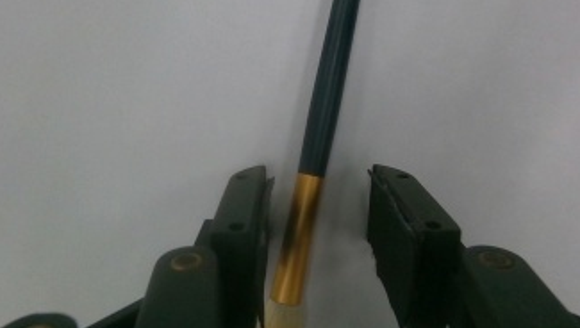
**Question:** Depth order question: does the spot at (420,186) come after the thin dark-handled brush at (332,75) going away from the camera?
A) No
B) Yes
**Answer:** A) No

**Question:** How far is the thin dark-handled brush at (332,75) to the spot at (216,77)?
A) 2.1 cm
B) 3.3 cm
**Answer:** B) 3.3 cm

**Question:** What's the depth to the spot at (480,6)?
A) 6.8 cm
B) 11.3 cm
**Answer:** B) 11.3 cm

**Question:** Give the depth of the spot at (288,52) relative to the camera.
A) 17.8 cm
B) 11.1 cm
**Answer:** B) 11.1 cm

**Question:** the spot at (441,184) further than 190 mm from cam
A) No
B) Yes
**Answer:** A) No

